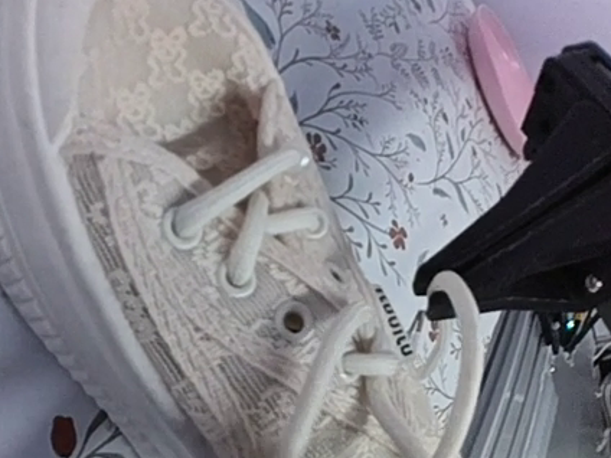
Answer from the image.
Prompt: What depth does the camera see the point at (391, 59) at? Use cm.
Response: ~32.2 centimeters

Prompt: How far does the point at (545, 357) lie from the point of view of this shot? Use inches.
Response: ~17.8 inches

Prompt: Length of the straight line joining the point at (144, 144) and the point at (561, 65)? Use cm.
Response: ~13.4 centimeters

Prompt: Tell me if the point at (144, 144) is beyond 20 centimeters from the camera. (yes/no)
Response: No

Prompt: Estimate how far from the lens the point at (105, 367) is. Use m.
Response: ~0.093 meters

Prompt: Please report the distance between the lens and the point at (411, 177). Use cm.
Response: ~29.8 centimeters

